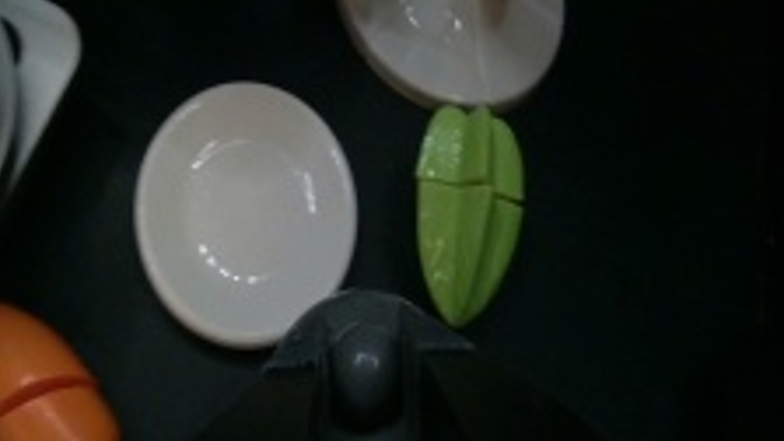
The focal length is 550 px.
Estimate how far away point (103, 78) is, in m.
0.272
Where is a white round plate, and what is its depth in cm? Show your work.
Position in the image: (246, 211)
Endpoints: (138, 215), (355, 215)
Size in the image = 355 - 138 = 217 px
Actual size: about 9.8 cm
Depth = focal length * actual size / size in the image = 550 * 9.8 / 217 = 24.8 cm
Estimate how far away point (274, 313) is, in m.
0.243
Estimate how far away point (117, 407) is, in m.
0.228
